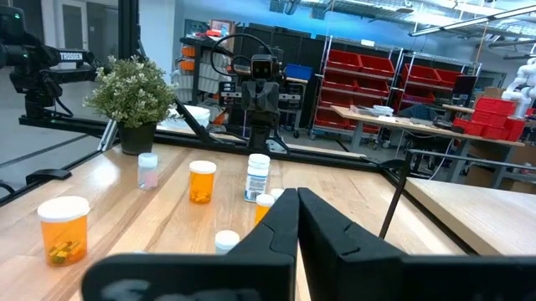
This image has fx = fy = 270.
From the spot where the gripper fingertips meet, where is the small orange bottle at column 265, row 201? I want three numbers in centimeters, along the camera axes x forward, y right, z up. (28.4, -1.7, -5.2)
